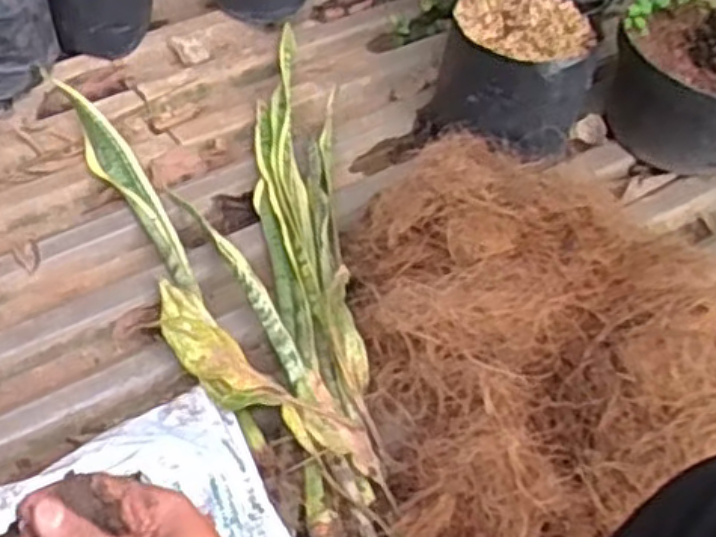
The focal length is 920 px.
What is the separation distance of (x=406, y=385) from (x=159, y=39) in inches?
22.27

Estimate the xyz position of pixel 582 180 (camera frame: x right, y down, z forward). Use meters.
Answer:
(0.215, -0.088, 0.942)

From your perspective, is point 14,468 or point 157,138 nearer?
point 14,468

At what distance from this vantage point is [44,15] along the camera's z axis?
981mm

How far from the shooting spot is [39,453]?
0.794 meters

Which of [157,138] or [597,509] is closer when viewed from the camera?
[597,509]

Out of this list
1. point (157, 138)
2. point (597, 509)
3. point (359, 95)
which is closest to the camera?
point (597, 509)

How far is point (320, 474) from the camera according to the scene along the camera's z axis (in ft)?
2.591

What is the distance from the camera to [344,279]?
34.26 inches

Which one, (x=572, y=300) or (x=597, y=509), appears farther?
(x=572, y=300)

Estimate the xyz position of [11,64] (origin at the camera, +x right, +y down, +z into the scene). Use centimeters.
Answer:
(-38.9, -23.0, 98.4)

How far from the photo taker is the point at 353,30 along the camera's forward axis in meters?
1.189

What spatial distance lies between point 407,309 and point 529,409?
128 millimetres

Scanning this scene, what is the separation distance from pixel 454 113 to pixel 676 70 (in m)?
0.230

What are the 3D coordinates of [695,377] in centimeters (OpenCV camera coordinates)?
(26.2, 8.5, 78.8)

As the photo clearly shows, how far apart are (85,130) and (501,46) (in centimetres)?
45.9

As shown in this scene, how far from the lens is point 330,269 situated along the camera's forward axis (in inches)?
35.89

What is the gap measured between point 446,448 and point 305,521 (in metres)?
0.130

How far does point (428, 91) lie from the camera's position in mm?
1118

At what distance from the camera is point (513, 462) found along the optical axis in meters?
0.743

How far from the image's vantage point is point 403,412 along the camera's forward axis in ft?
2.602

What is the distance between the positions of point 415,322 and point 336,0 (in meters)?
0.595

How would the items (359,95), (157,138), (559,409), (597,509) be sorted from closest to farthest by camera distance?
(597,509)
(559,409)
(157,138)
(359,95)
